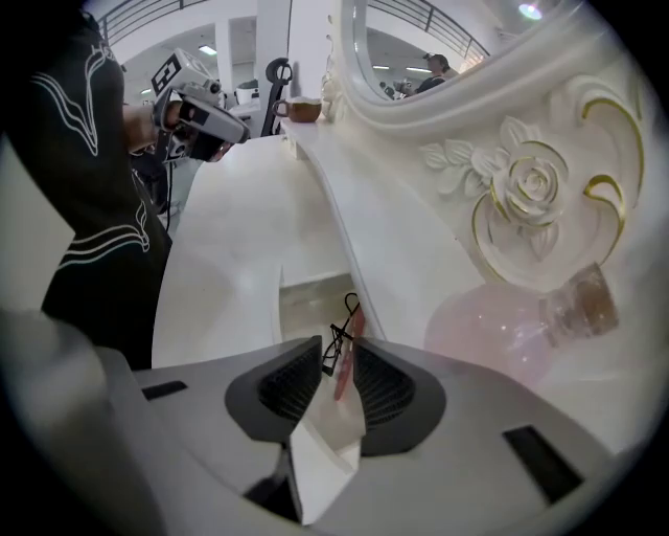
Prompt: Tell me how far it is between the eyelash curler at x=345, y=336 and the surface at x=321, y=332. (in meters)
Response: 0.029m

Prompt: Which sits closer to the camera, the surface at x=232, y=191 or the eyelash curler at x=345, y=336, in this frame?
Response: The eyelash curler at x=345, y=336

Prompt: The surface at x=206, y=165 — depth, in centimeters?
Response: 37.8cm

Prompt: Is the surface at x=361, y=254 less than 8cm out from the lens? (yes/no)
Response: No

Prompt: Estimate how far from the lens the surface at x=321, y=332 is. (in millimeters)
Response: 177mm

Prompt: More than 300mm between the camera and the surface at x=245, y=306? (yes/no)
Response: No

